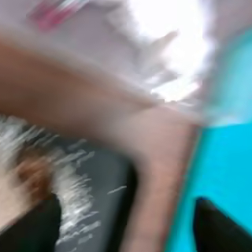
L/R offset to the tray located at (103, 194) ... left: 23mm
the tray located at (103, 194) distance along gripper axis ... 118mm
